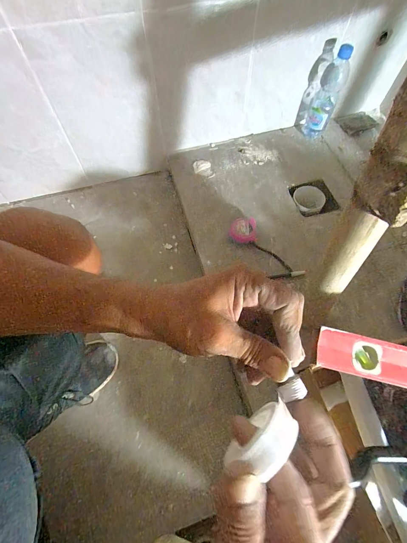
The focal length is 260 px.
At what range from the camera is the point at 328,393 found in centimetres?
50.7

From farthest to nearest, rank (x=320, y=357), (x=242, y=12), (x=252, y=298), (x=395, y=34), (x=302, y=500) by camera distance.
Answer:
(x=395, y=34), (x=242, y=12), (x=320, y=357), (x=252, y=298), (x=302, y=500)

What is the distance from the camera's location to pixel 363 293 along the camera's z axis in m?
0.612

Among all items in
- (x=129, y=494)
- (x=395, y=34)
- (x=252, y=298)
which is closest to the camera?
(x=252, y=298)

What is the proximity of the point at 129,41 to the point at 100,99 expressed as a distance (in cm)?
14.6

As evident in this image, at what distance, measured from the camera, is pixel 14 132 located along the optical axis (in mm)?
682

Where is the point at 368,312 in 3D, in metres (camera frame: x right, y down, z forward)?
(0.367, 0.091, 0.589)

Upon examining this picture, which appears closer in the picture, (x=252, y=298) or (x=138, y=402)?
(x=252, y=298)

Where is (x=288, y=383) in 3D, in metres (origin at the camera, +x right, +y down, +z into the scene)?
(0.071, 0.094, 0.221)

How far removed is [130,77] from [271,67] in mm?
389

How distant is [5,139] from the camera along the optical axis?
2.245 feet

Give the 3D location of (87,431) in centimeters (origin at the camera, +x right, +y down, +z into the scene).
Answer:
(-25.5, 35.4, 58.2)

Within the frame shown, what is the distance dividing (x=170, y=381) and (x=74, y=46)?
0.766 m

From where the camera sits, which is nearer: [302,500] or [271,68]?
[302,500]

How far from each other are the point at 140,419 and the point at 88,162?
724 millimetres

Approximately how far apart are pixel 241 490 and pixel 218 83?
90.1 cm

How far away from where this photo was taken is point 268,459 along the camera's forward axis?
150mm

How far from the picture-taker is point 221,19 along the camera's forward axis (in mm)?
675

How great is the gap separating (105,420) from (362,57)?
48.74 inches

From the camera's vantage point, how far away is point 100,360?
607 millimetres

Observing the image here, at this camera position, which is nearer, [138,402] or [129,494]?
[129,494]

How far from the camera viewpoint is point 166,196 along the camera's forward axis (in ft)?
2.741

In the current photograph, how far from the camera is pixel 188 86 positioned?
75.3 cm
